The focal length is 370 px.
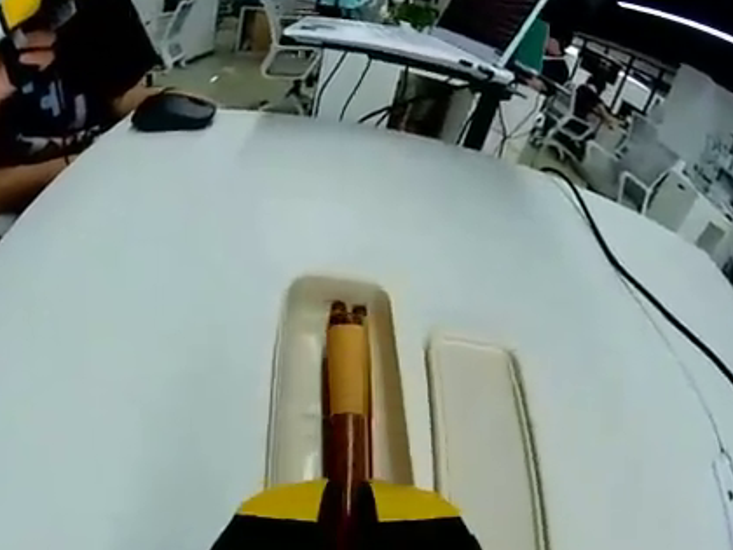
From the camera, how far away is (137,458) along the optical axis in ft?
0.373

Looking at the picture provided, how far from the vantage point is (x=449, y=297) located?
229mm

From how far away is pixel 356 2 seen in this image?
319.5 centimetres

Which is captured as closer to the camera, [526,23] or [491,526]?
[491,526]

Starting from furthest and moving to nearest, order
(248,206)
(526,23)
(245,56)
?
(245,56), (526,23), (248,206)

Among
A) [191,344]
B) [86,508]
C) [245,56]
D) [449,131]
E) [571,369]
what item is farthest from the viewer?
[245,56]

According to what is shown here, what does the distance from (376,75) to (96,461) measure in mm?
1866

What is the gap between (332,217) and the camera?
0.267 m

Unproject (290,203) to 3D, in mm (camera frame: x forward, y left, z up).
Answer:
(269, 56, 54)

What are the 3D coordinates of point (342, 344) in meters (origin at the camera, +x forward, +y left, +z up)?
(0.160, 0.010, -0.031)

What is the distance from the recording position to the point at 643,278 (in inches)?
13.66

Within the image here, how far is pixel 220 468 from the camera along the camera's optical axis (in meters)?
0.122

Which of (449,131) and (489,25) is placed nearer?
(489,25)

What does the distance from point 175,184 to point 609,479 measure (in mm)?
363

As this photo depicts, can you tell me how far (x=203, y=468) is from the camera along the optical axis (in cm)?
12.0

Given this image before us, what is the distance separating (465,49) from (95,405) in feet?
1.841

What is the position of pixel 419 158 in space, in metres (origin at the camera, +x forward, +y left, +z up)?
(0.394, -0.059, 0.131)

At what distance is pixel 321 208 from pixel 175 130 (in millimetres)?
212

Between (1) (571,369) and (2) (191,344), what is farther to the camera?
(1) (571,369)

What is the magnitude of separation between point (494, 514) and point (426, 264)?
6.46 inches

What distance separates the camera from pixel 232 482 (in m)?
0.119

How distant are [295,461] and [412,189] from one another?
26.0cm

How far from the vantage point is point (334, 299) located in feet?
0.618
